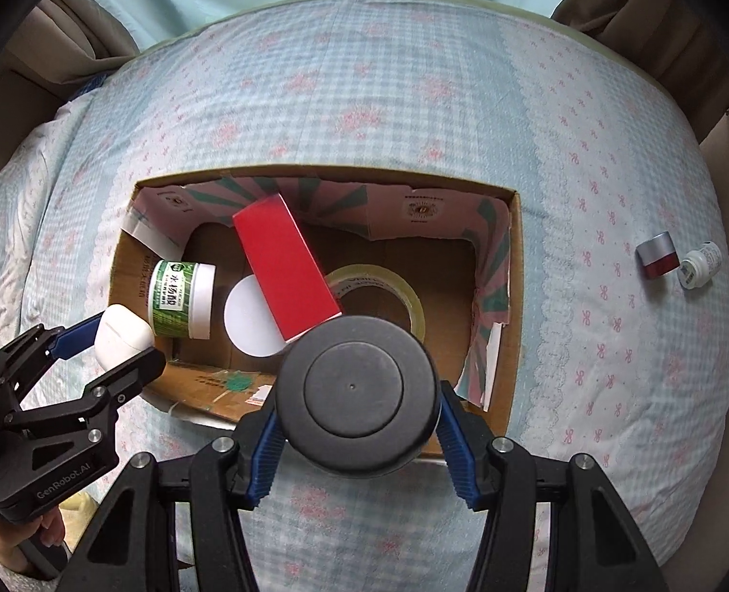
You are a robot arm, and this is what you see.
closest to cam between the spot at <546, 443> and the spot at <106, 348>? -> Of the spot at <546, 443> and the spot at <106, 348>, the one in front from the camera's view is the spot at <106, 348>.
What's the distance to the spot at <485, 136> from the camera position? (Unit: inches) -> The camera is separated from the spot at <485, 136> by 10.5 inches.
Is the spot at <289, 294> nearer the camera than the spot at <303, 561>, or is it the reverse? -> Of the spot at <289, 294> and the spot at <303, 561>, the shallower in depth is the spot at <289, 294>.
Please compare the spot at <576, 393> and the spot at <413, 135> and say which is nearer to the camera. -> When the spot at <576, 393> and the spot at <413, 135> are compared by distance to the camera, the closer is the spot at <576, 393>.
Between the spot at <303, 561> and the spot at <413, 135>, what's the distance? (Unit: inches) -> The real-world distance between the spot at <303, 561> and the spot at <413, 135> is approximately 19.0 inches.
